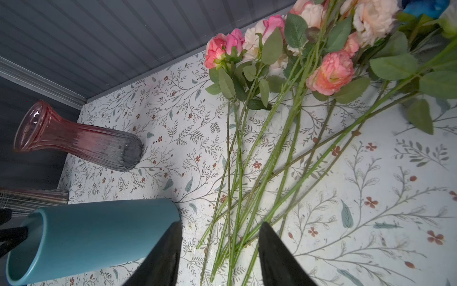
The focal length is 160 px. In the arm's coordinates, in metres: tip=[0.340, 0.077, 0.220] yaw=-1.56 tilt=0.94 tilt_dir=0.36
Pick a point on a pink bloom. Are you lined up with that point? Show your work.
Pink bloom: pixel (334, 74)
Spot straight below the gripper: (273, 220)
Offset right in the picture ≈ 0.120 m
Offset up in the picture ≈ 0.196 m
Picture right, in the arm's axes = (cos(yaw), sin(yaw)) = (cos(-1.56), sin(-1.56)) = (0.011, -1.000)
Picture up, in the arm's axes = (-sin(yaw), cos(yaw)) = (1.000, 0.011)
Move = offset right × picture right + offset up × picture up = 0.120 × (0.011, -1.000) + 0.196 × (1.000, 0.011) = (0.197, -0.118) m
Goal = tip + move = (0.340, 0.077) + (0.197, -0.118) = (0.537, -0.041) m
Distance to move = √(0.197² + (-0.118)²) = 0.230 m
Lined up (within 0.02 m)? 0.230 ≥ 0.02, so no
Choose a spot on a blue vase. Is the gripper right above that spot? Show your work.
Blue vase: pixel (83, 237)
Spot straight below the gripper: (273, 220)
Offset right in the picture ≈ -0.201 m
Offset up in the picture ≈ -0.019 m
Picture right, in the arm's axes = (cos(yaw), sin(yaw)) = (cos(-1.56), sin(-1.56)) = (0.011, -1.000)
Picture up, in the arm's axes = (-sin(yaw), cos(yaw)) = (1.000, 0.011)
Move = offset right × picture right + offset up × picture up = -0.201 × (0.011, -1.000) + (-0.019) × (1.000, 0.011) = (-0.021, 0.201) m
Goal = tip + move = (0.340, 0.077) + (-0.021, 0.201) = (0.319, 0.278) m
Distance to move = √((-0.021)² + 0.201²) = 0.202 m
Lined up (within 0.02 m)? 0.202 ≥ 0.02, so no
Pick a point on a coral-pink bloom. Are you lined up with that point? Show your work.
Coral-pink bloom: pixel (235, 39)
Spot straight below the gripper: (273, 220)
Offset right in the picture ≈ -0.035 m
Offset up in the picture ≈ 0.345 m
Picture right, in the arm's axes = (cos(yaw), sin(yaw)) = (cos(-1.56), sin(-1.56)) = (0.011, -1.000)
Picture up, in the arm's axes = (-sin(yaw), cos(yaw)) = (1.000, 0.011)
Move = offset right × picture right + offset up × picture up = -0.035 × (0.011, -1.000) + 0.345 × (1.000, 0.011) = (0.345, 0.039) m
Goal = tip + move = (0.340, 0.077) + (0.345, 0.039) = (0.685, 0.116) m
Distance to move = √(0.345² + 0.039²) = 0.347 m
Lined up (within 0.02 m)? 0.347 ≥ 0.02, so no
